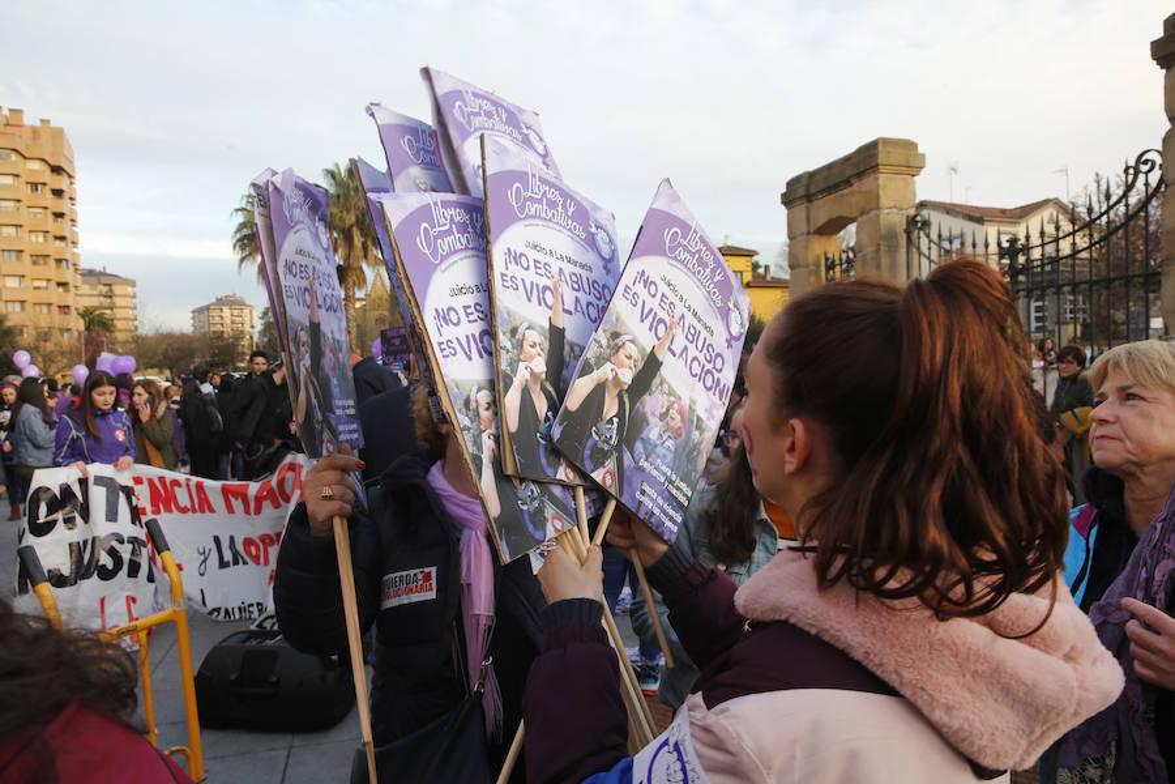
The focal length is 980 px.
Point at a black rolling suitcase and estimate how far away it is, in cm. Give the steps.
Position in the image: (270, 685)
Edge pixels: (196, 677), (354, 694)
Apparent size = √((354 − 196)² + (694 − 677)²) = 159 px
True size ≈ 57.8 cm
Depth = focal length × true size ÷ apparent size = 980 × 57.8 ÷ 159 = 356.3 cm
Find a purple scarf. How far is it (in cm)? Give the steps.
Position in the image: (473, 588)
Edge pixels: (441, 460), (496, 732)
Apparent size = √((496 − 441)² + (732 − 460)²) = 278 px
True size ≈ 50.3 cm
Depth = focal length × true size ÷ apparent size = 980 × 50.3 ÷ 278 = 177.3 cm
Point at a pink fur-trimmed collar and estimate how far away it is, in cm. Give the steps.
Position in the image: (957, 659)
Edge pixels: (740, 588), (1106, 706)
Apparent size = √((1106 − 740)² + (706 − 588)²) = 385 px
True size ≈ 41.5 cm
Depth = focal length × true size ÷ apparent size = 980 × 41.5 ÷ 385 = 105.6 cm
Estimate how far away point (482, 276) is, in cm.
157.1
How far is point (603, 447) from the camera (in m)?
1.611
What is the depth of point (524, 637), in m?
1.819
